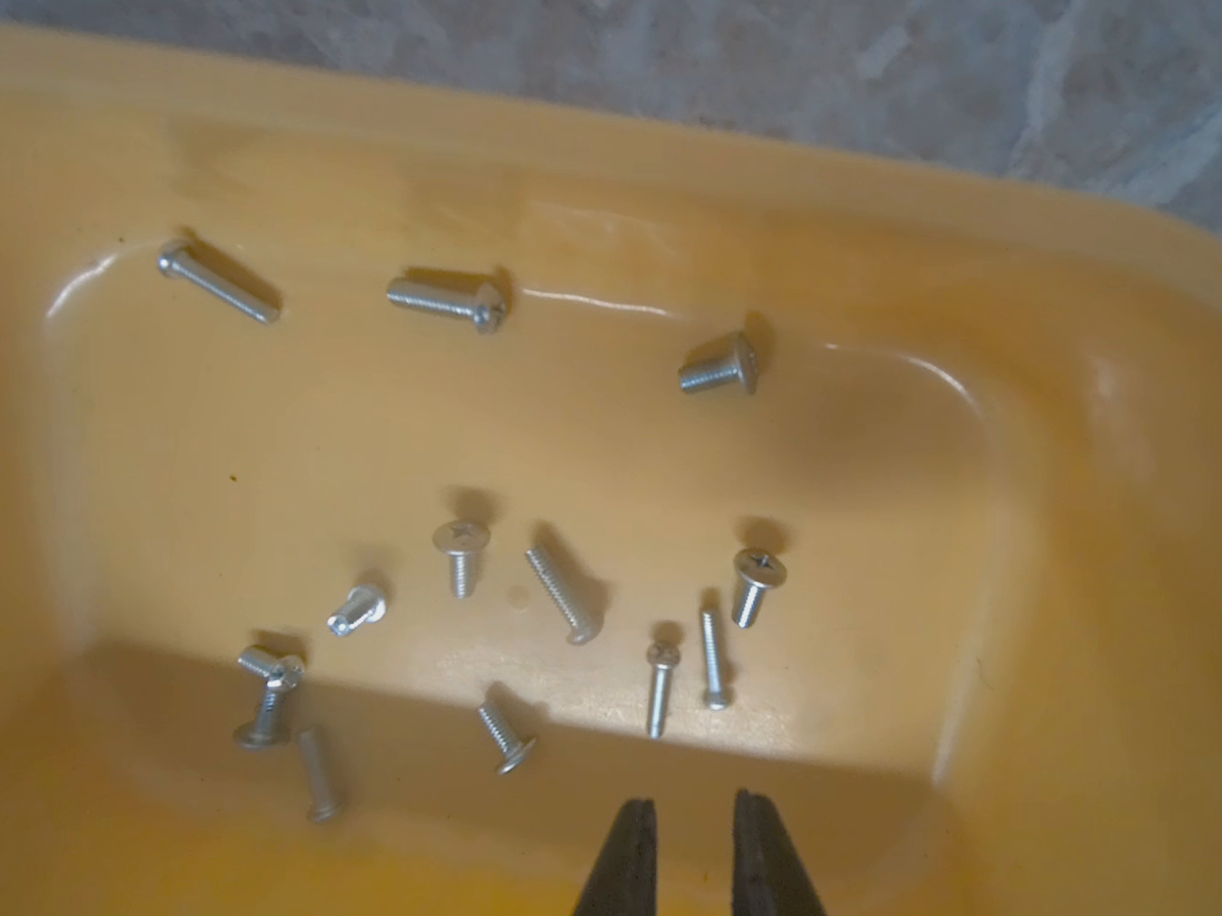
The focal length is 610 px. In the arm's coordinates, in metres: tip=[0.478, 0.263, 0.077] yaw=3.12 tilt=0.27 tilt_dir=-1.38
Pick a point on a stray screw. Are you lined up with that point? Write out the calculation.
Stray screw: pixel (493, 718)
Where the gripper would land: (711, 659)
Gap right in the picture ~ -0.054 m
Gap up in the picture ~ -0.017 m
Picture right, in the arm's axes = (cos(yaw), sin(yaw)) = (cos(3.12), sin(3.12)) = (-1.000, 0.022)
Picture up, in the arm's axes = (-sin(yaw), cos(yaw)) = (-0.022, -1.000)
Move = gap right * picture right + gap up * picture up = -0.054 * (-1.000, 0.022) + (-0.017) * (-0.022, -1.000) = (0.054, 0.016) m
Target = tip + move = (0.478, 0.263) + (0.054, 0.016) = (0.532, 0.279) m
Length of the move = sqrt(0.054**2 + 0.016**2) = 0.056 m
Lined up (within 0.02 m)? 0.056 >= 0.02, so no
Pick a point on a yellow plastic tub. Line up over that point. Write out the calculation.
Yellow plastic tub: pixel (1056, 461)
Where the gripper would land: (711, 659)
Gap right in the picture ~ 0.070 m
Gap up in the picture ~ 0.047 m
Picture right, in the arm's axes = (cos(yaw), sin(yaw)) = (cos(3.12), sin(3.12)) = (-1.000, 0.022)
Picture up, in the arm's axes = (-sin(yaw), cos(yaw)) = (-0.022, -1.000)
Move = gap right * picture right + gap up * picture up = 0.070 * (-1.000, 0.022) + 0.047 * (-0.022, -1.000) = (-0.071, -0.045) m
Target = tip + move = (0.478, 0.263) + (-0.071, -0.045) = (0.407, 0.218) m
Length of the move = sqrt((-0.071)**2 + (-0.045)**2) = 0.084 m
Lined up already (within 0.02 m)? 0.084 >= 0.02, so no
